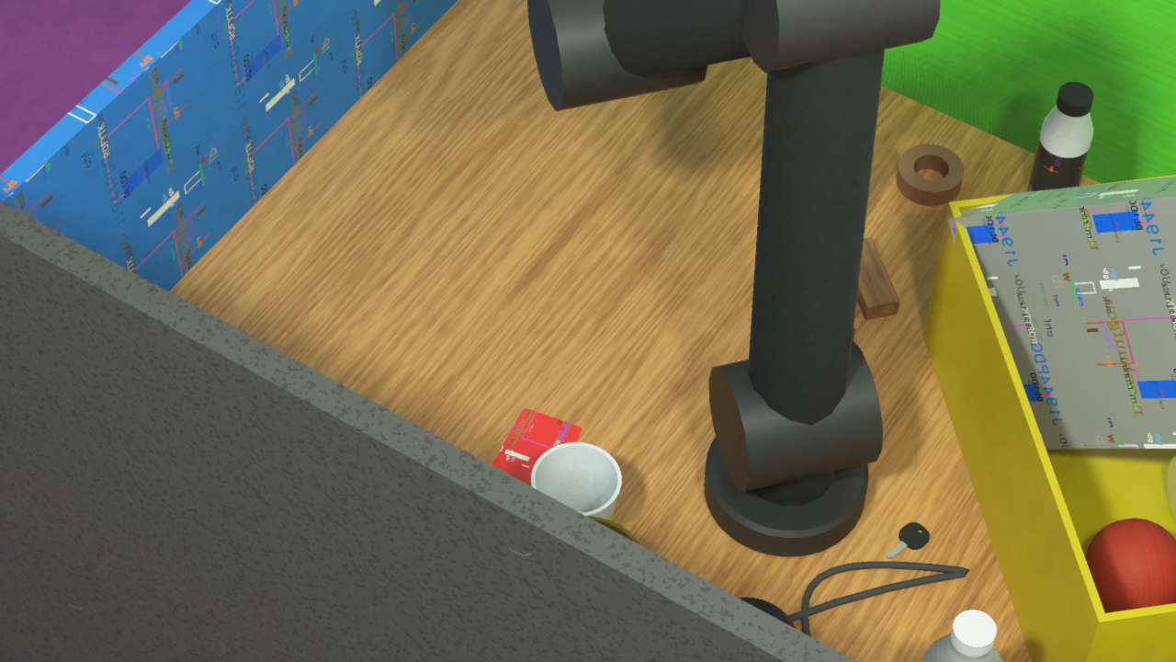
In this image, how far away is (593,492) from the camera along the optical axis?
6.162 feet

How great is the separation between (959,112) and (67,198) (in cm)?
96.1

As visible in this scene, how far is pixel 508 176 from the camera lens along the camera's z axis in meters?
2.135

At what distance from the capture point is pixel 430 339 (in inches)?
79.29

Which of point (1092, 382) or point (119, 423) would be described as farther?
point (1092, 382)

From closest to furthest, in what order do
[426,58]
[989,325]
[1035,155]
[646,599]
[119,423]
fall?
[646,599] → [119,423] → [989,325] → [1035,155] → [426,58]

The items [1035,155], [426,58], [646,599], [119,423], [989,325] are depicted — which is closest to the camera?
[646,599]

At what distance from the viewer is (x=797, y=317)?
170.0 cm

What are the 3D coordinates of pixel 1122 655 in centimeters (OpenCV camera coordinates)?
(38.3, 23.2, 168.6)

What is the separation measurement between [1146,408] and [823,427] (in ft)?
0.828

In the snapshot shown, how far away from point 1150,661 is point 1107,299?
0.282 meters

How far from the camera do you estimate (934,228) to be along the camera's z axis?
210.1 centimetres

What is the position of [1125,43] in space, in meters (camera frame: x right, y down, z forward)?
(0.503, -0.269, 2.203)

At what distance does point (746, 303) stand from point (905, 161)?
8.44 inches

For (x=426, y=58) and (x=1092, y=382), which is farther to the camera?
(x=426, y=58)

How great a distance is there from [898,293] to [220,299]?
589mm

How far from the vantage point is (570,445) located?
1848mm

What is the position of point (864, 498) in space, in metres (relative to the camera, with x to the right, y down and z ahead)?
(0.220, 0.134, 1.880)

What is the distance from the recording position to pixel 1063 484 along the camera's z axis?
6.308 ft

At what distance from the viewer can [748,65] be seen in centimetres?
222.8

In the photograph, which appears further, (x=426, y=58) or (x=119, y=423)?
(x=426, y=58)

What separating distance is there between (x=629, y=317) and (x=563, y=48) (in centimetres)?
42.1

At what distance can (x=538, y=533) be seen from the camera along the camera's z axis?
1250 mm
